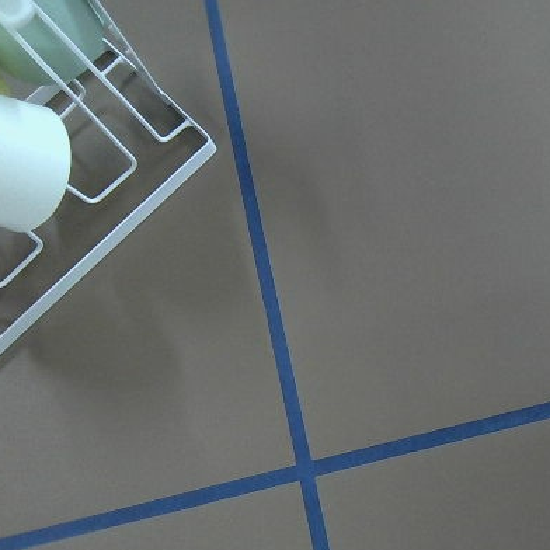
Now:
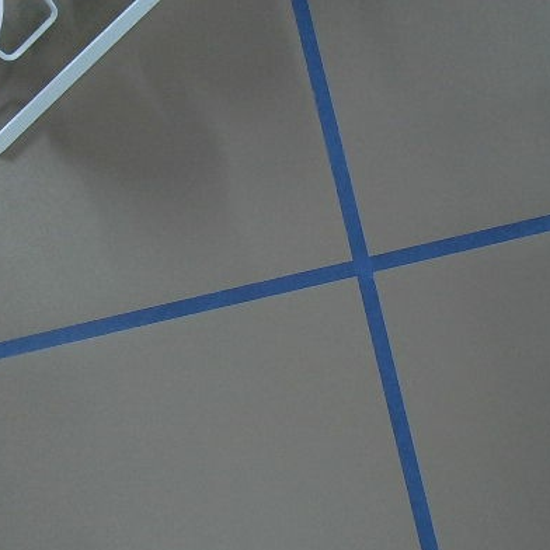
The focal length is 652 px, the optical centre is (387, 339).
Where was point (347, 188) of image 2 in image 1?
[293, 395]
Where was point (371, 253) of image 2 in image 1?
[313, 457]
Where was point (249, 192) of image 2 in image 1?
[203, 401]
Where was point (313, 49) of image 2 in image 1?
[266, 269]
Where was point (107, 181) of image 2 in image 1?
[77, 392]
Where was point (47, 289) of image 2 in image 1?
[16, 494]
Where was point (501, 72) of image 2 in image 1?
[436, 284]
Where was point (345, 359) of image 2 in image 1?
out of view
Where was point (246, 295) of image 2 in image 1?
[196, 499]
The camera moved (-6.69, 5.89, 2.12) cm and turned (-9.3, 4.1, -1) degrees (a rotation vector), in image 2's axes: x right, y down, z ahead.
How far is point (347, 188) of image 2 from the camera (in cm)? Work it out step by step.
Same point in image 1: (293, 395)
Lens distortion: small
Corrected for the turn = (293, 395) rotated by (9.3, -4.1, 1) degrees = (245, 287)
Shift in x = 245 − 347 = -102 px
Pixels from centre = 245 − 387 = -142 px
Depth = (focal length × move right − pixels from centre × move ahead) ÷ shift = (652 × (-6.69) − (-142) × 2.12) ÷ (-102) = (-4361.88 − (-301.04)) ÷ (-102) = -4060.84 ÷ (-102) = 39.8 cm
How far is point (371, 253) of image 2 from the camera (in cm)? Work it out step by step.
Same point in image 1: (313, 457)
Lens distortion: small
Corrected for the turn = (313, 457) rotated by (9.3, -4.1, 1) degrees = (266, 349)
Shift in x = 266 − 371 = -105 px
Pixels from centre = 266 − 387 = -121 px
Depth = (focal length × move right − pixels from centre × move ahead) ÷ shift = (652 × (-6.69) − (-121) × 2.12) ÷ (-105) = (-4361.88 − (-256.52)) ÷ (-105) = -4105.36 ÷ (-105) = 39.1 cm
